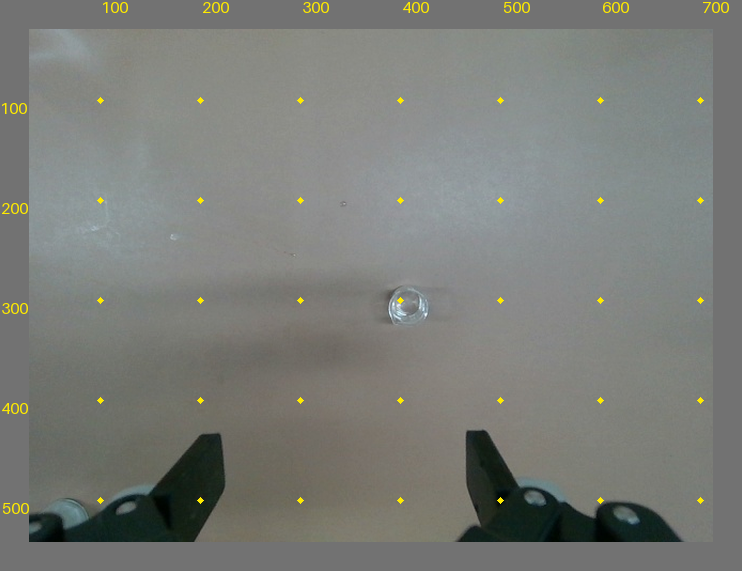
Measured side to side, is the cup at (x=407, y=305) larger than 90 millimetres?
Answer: no
